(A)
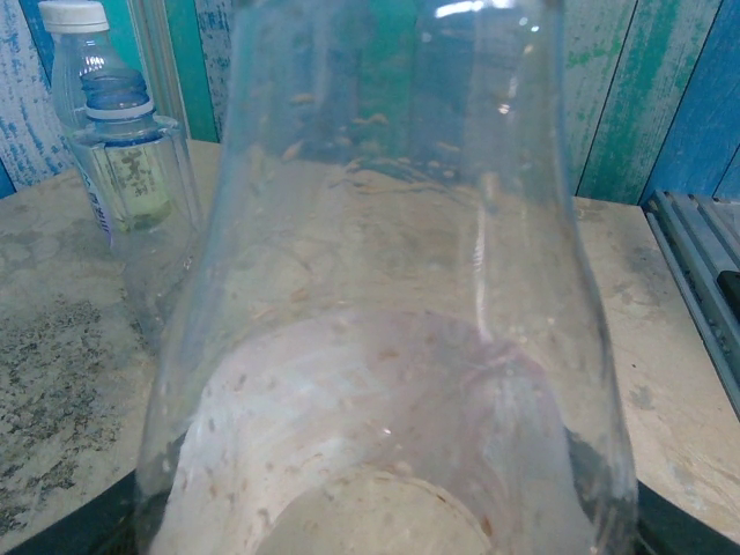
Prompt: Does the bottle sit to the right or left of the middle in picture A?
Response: Left

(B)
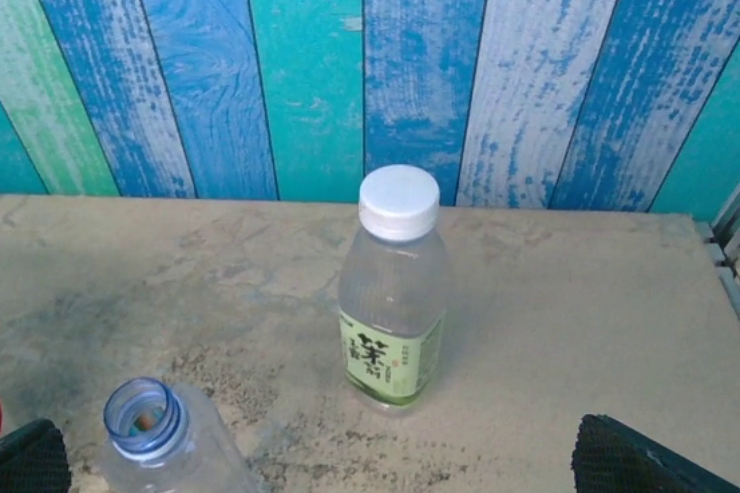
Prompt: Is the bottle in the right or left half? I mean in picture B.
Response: Left

